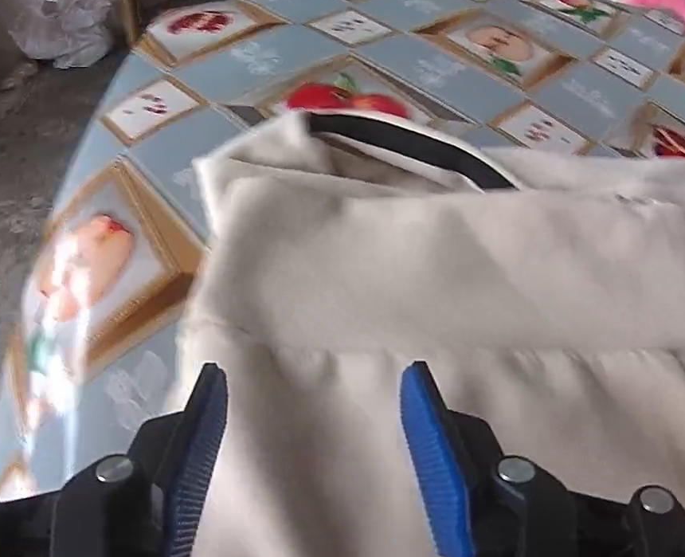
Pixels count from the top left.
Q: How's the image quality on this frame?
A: Somewhat soft, with bright glare at left.
Q: Does the spot at pixel (574, 437) appear deeper in the image than the spot at pixel (236, 237)?
A: no
Q: depth of the garment seen at (507, 280)
Report lengths in inches.
A: 8.1
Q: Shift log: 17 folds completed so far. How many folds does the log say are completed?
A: The log says 17 folds are completed.
Q: Depth reading at the spot at pixel (303, 488) in inches?
A: 5.7
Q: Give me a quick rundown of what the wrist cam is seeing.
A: A cream-coloured piece of fabric with a gathered seam and a black strip along its inner edge is laid out on a table. The table covering is blue-grey with pictures of fruit in framed squares. Two gripper fingers with blue inner pads reach in from the bottom of the view.
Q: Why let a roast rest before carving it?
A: Resting helps the meat hold on to its juices when it's cut.
